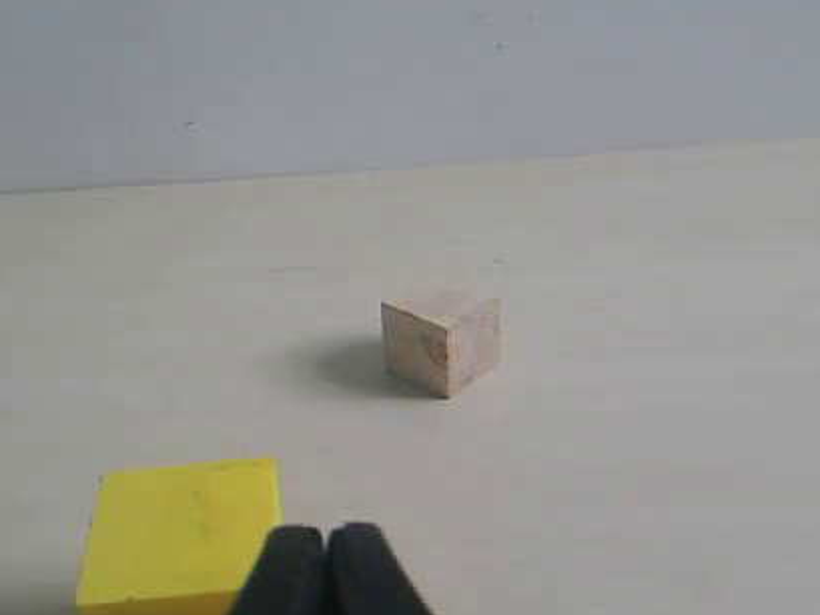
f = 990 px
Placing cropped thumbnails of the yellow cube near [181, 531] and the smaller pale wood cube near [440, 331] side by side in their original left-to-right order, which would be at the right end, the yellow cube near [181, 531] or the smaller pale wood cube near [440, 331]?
The smaller pale wood cube.
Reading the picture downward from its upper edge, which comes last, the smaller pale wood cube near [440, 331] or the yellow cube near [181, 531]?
The yellow cube.
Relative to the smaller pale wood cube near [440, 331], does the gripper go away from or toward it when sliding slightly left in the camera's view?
Away from.
